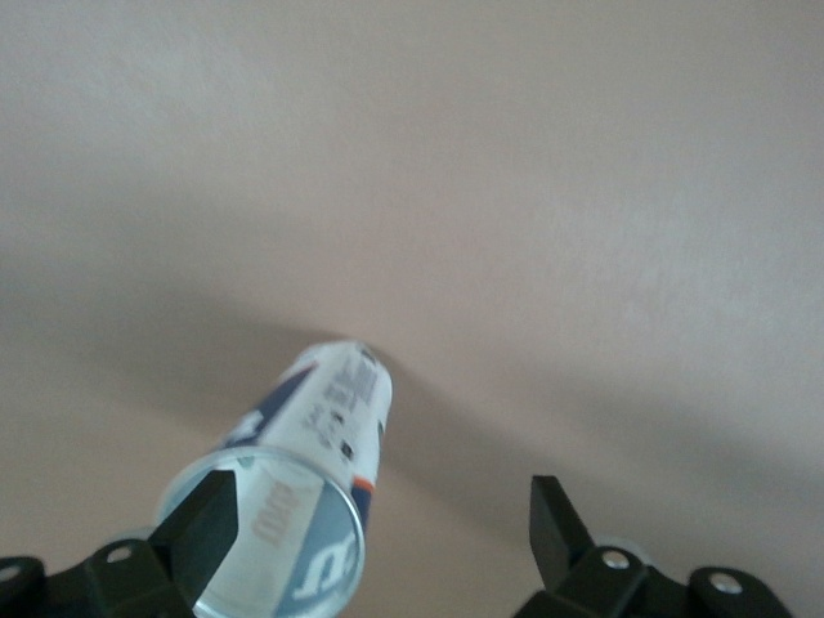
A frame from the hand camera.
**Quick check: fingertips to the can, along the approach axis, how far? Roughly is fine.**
2 centimeters

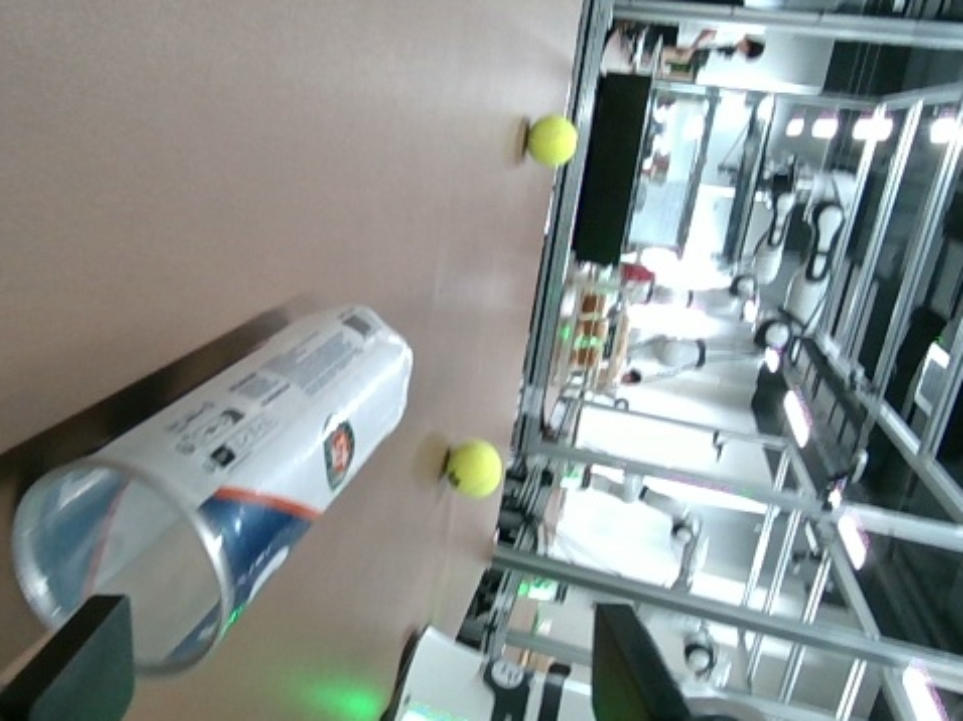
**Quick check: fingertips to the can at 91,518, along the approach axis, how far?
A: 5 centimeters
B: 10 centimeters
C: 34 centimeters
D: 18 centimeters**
B

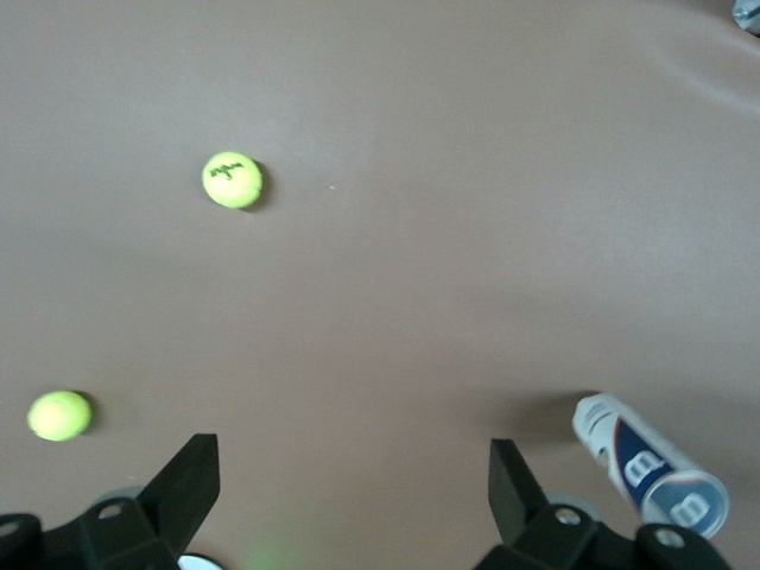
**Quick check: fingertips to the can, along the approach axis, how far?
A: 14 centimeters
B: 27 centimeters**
B

